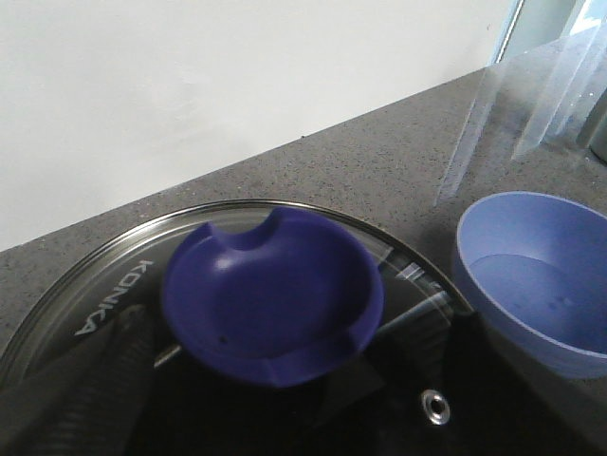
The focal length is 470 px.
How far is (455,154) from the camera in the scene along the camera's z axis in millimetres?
529

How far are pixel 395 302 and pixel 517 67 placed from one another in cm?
64.6

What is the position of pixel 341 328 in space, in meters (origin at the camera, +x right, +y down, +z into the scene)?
(0.010, 0.032, 0.126)

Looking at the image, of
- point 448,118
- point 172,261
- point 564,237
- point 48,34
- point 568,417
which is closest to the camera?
point 568,417

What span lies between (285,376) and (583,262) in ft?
1.14

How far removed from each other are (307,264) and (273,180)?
320 millimetres

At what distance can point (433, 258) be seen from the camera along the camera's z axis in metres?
0.40

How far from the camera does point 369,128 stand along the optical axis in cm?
54.5

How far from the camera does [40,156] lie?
1.115ft

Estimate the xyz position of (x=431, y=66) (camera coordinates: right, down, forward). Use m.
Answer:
(0.168, -0.188, 0.622)

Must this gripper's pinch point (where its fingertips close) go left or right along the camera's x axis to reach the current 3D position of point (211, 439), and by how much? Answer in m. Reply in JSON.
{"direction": "left", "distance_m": 0.028}

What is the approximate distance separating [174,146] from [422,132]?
292 mm

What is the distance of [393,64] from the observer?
0.56 m

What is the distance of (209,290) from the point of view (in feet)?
0.43

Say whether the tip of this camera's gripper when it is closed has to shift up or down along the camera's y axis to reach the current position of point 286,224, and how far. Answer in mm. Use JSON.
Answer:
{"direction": "up", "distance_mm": 28}

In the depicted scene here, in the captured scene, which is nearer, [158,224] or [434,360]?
[434,360]

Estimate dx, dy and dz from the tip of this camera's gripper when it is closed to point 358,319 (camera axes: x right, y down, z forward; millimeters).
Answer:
(15, -3, 10)

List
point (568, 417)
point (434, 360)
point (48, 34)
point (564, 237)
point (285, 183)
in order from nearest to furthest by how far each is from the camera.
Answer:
point (568, 417)
point (434, 360)
point (48, 34)
point (564, 237)
point (285, 183)

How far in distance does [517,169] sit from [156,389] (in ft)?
1.56

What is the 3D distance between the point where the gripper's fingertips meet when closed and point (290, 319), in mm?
14

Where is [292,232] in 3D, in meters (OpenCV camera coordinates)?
(-0.004, 0.007, 0.149)

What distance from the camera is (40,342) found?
16.3 cm

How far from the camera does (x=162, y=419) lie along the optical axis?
0.15 meters

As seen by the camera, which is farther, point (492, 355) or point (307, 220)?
point (307, 220)

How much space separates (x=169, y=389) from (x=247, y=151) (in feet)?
1.14

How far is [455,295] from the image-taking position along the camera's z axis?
0.636 feet

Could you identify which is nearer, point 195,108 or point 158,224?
point 158,224
